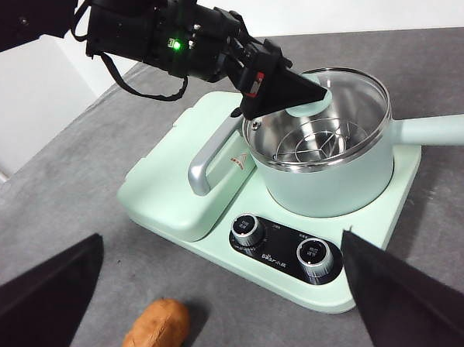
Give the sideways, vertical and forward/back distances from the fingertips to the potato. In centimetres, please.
7.1 left, then 23.6 down, then 18.9 forward
